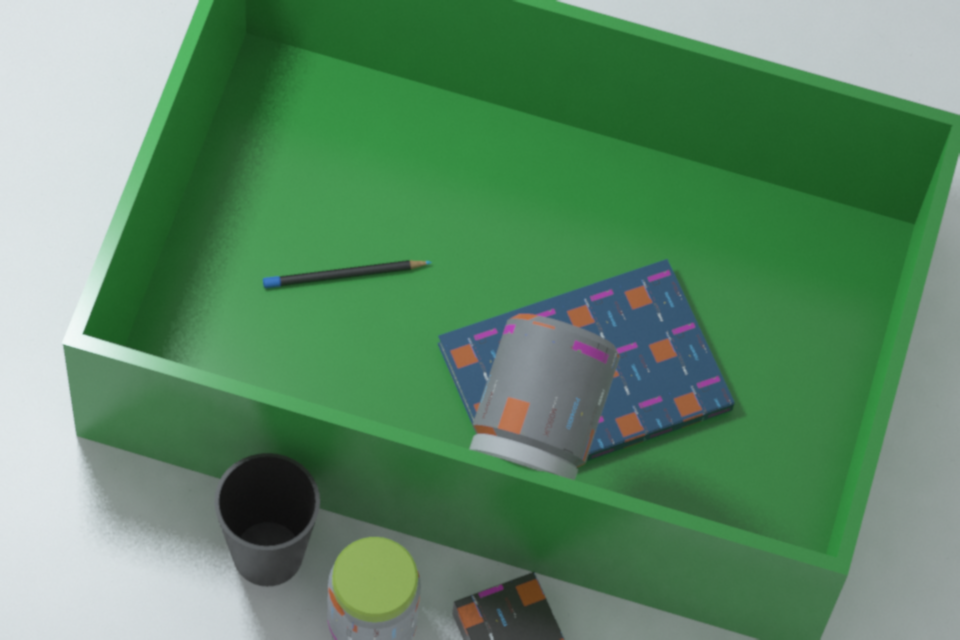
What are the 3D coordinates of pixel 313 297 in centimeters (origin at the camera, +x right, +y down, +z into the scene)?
(-13.4, -1.8, 258.4)

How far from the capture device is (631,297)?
2583mm

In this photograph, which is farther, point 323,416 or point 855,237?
point 855,237

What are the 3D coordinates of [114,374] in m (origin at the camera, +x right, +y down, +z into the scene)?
(-0.272, 0.041, 2.393)

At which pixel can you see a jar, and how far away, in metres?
(544, 395), 2.347 metres

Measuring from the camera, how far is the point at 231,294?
258.1cm

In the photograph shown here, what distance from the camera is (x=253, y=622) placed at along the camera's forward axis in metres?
2.464

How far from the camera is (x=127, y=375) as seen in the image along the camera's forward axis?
238.8 centimetres

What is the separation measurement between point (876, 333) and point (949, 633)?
10.20 inches

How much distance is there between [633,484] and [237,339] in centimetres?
33.6

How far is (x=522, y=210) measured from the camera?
2629 millimetres

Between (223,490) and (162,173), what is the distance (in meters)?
0.267

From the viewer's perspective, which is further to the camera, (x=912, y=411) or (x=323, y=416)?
(x=912, y=411)

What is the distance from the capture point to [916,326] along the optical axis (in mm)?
2605

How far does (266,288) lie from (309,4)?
0.236m

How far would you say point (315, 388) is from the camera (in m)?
2.549

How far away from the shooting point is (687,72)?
253.9 centimetres
